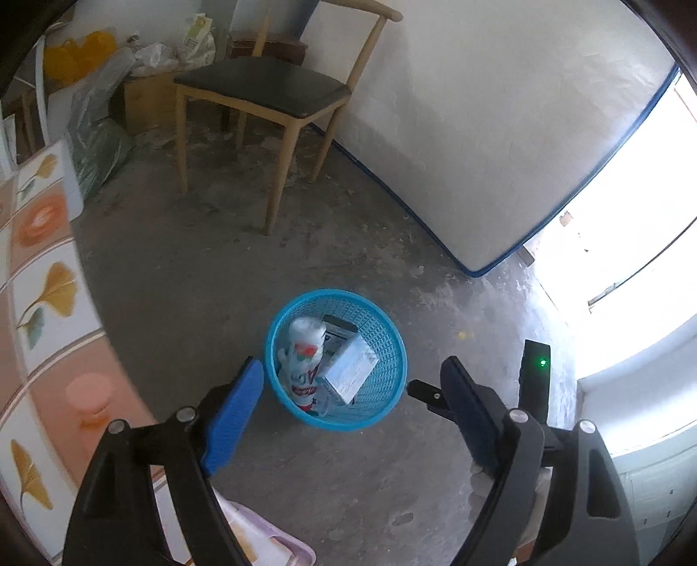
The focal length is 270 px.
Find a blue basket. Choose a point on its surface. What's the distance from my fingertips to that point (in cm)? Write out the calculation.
Where the fingertips would meet: pixel (348, 364), depth ≈ 13.1 cm
Blue basket: pixel (378, 395), depth ≈ 47.9 cm
Ahead = object depth - fingertip depth = 47.9 - 13.1 = 34.8 cm
Right of the fingertips ≈ 5.6 cm
Down from the fingertips ≈ 15.5 cm
Straight-line distance = √(ahead² + right² + down²) = √(34.8² + 5.6² + 15.5²) = 38.5 cm
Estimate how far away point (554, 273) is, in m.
1.493
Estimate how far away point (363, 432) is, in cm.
59.1
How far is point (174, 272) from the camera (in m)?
0.599
